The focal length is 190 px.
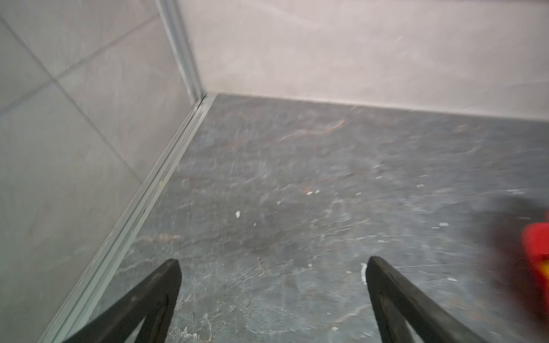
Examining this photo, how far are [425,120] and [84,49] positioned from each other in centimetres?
68.5

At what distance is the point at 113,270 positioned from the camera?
0.919 feet

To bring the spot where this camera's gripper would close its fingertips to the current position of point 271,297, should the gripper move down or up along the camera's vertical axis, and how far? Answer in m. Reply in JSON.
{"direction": "down", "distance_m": 0.114}

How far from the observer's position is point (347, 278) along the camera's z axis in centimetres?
26.7

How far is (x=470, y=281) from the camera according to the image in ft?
0.859

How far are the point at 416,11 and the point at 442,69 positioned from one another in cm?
14.1

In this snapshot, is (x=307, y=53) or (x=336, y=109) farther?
(x=336, y=109)

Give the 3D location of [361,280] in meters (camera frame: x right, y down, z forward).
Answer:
(0.121, 0.150, 0.264)

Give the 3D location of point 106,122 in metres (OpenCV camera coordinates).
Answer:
(-0.283, -0.065, 0.325)

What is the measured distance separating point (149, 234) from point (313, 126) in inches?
15.04

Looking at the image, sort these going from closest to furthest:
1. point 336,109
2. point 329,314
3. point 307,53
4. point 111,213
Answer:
point 329,314 → point 111,213 → point 307,53 → point 336,109

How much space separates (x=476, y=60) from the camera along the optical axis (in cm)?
42.0

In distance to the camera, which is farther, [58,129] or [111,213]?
[111,213]

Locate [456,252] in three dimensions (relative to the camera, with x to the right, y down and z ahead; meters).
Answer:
(0.270, 0.122, 0.285)

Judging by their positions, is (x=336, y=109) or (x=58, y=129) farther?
(x=336, y=109)

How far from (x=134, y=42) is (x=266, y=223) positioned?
1.304ft

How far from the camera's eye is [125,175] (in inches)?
14.44

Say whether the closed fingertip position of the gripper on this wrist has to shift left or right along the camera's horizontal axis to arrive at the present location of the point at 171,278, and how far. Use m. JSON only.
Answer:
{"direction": "left", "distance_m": 0.046}

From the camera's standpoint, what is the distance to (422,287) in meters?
0.259

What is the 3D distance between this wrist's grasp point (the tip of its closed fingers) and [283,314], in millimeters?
197

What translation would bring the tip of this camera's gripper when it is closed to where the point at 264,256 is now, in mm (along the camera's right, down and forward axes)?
(-14, 77, 193)

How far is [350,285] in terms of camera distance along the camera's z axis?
0.261 metres

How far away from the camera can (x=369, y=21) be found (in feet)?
1.330

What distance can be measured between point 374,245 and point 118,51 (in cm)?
52.1

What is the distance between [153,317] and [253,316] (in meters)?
0.204

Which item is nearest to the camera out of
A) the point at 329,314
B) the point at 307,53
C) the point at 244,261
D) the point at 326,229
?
the point at 329,314

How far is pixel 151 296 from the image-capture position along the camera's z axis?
75mm
